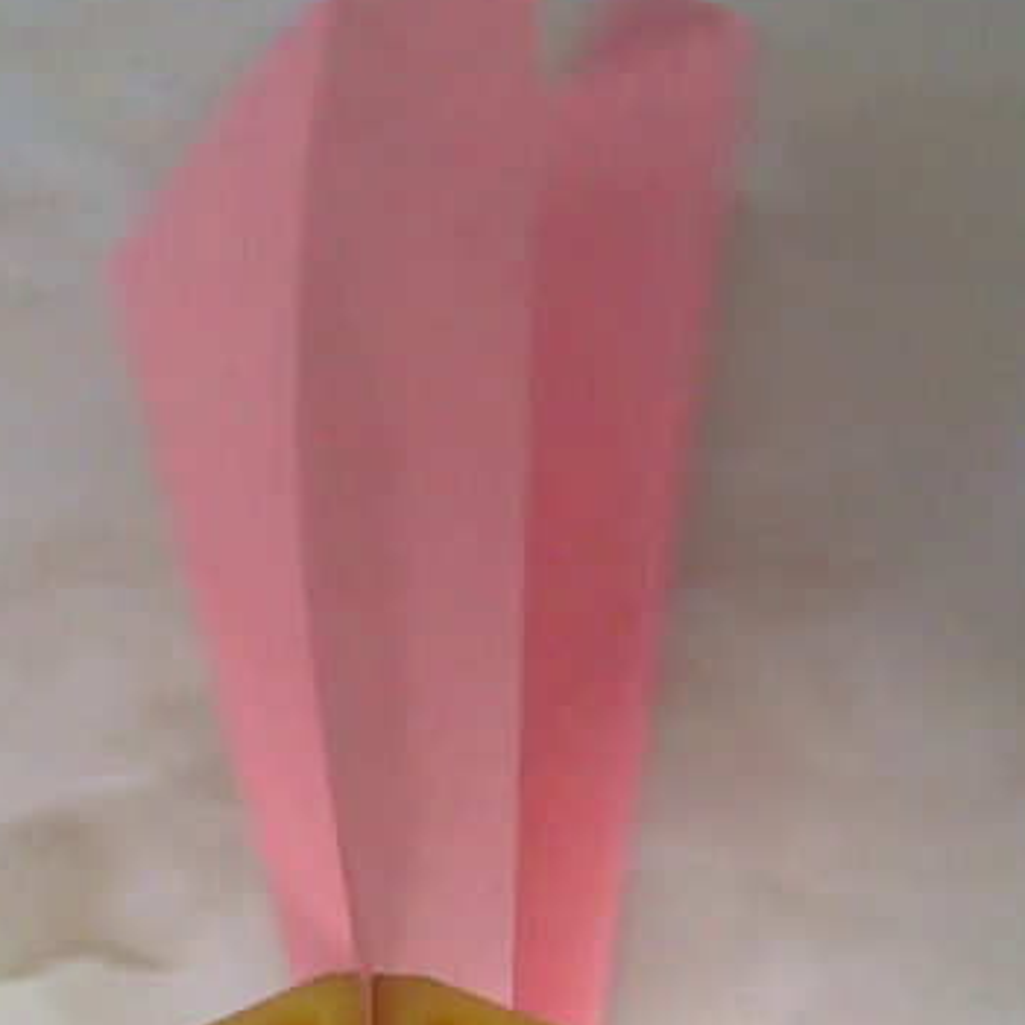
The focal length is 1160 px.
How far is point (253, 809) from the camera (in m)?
0.164
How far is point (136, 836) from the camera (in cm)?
17.2
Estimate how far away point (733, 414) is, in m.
0.132
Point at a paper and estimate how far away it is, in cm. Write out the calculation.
Location: (414, 288)
Edges: (147, 398), (680, 477)
Apparent span = sqrt((680 - 147)^2 + (477 - 398)^2) = 539 px
Actual span ≈ 7.3 cm
Depth = focal length * actual span / apparent span = 1160 * 7.3 / 539 = 15.7 cm
